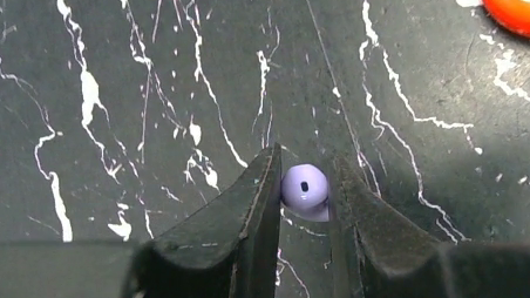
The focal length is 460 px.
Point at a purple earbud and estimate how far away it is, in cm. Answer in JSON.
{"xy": [304, 192], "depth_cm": 13.9}
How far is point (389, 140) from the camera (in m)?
0.18
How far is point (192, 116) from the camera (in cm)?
21.3
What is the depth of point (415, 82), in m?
0.18
